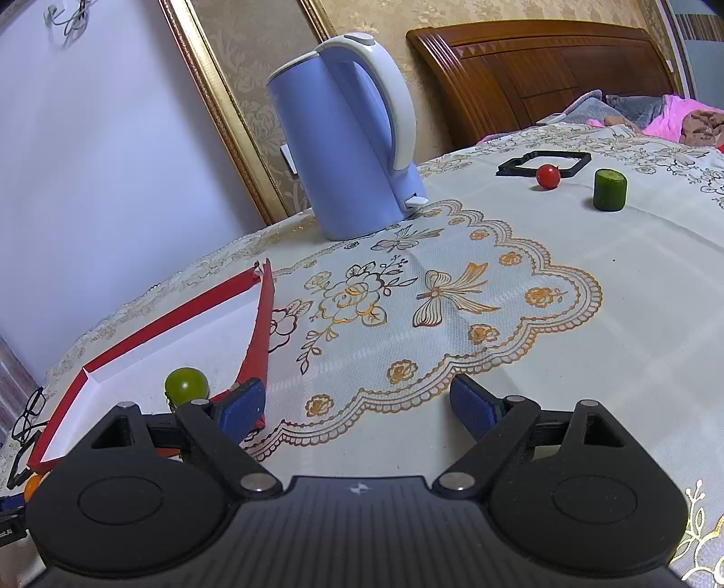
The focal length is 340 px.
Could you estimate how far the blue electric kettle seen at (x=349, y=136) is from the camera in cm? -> Looks like 33.7cm.
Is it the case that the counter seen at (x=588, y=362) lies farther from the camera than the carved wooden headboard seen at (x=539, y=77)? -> nope
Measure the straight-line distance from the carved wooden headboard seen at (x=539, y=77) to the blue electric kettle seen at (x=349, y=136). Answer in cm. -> Roughly 101.3cm.
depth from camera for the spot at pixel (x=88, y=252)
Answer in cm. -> The spot at pixel (x=88, y=252) sits about 82.3cm away.
